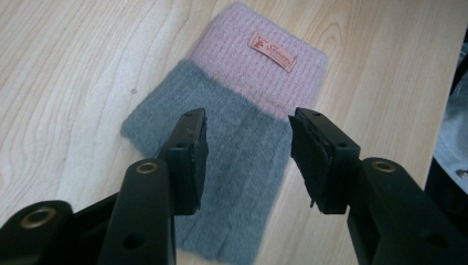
Input: What's the overall length of the pink cloth at x=279, y=91? Tell me briefly.
Output: around 3.2 inches
Input: From the small pink label at x=261, y=42, how far is the grey cloth at x=220, y=233? Tell me briefly.
Output: approx 4.7 inches
Input: To pick up the pink cloth at x=279, y=91, how wide is it across? Tell me briefly.
Output: Roughly 2.0 inches.
Input: From this vantage point, how far off is the small pink label at x=261, y=42? Tell me briefly.
Output: 5.8 inches or so.
